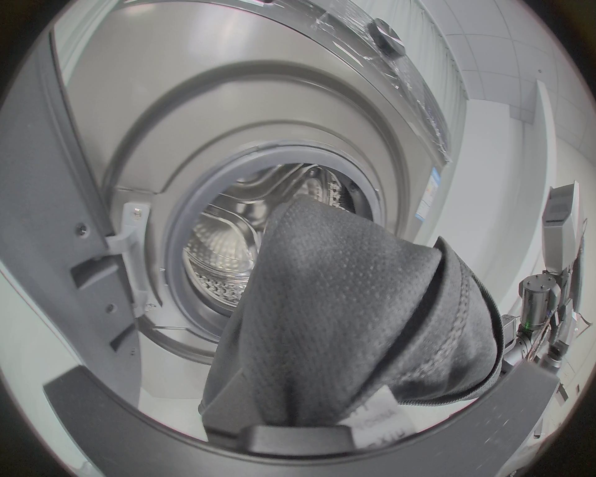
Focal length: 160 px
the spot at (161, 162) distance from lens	100 millimetres
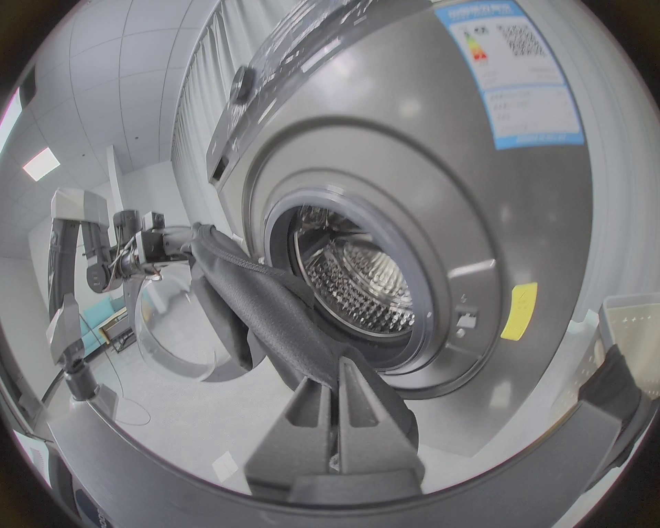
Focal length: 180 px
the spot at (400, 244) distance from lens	158 millimetres
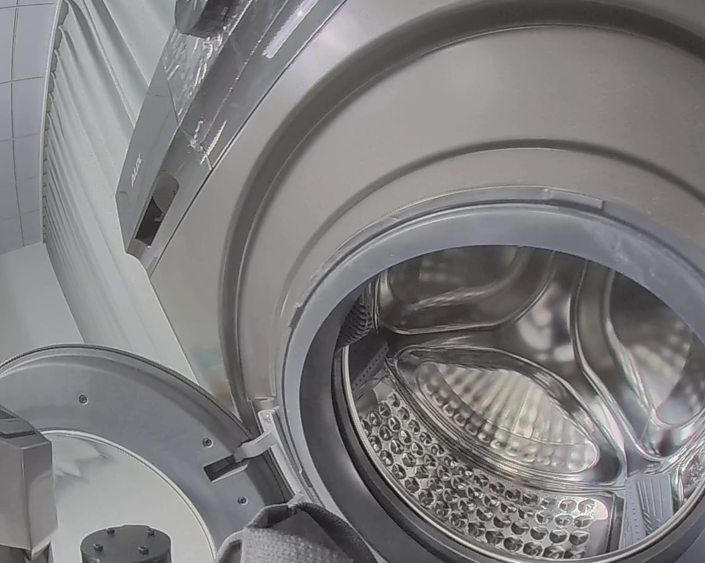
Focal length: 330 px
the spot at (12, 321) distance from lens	2440 millimetres
